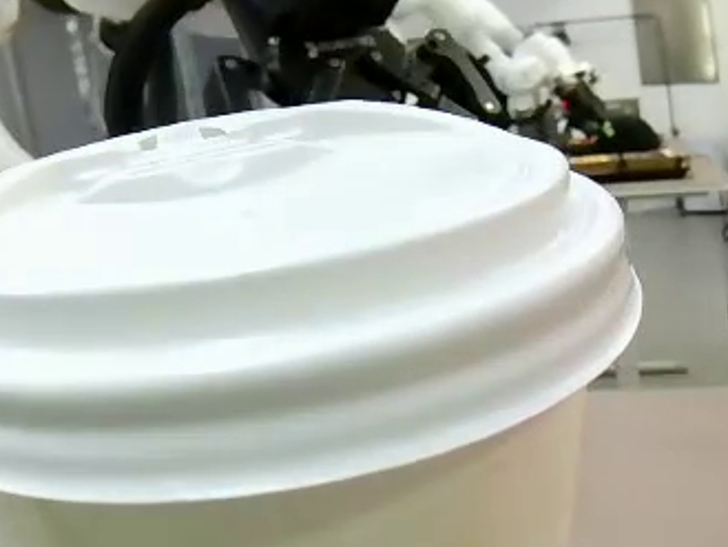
In this image, the depth of the spot at <689, 213> is roughly 557 centimeters.
Measured point to point, the spot at <722, 499> and the spot at <578, 514> are 11 centimeters apart.
Measured from the camera, the farther of the spot at <308, 306> and the spot at <700, 448> is the spot at <700, 448>.
The vector from the spot at <653, 468> to the spot at <718, 452> has a length of 6 centimeters.
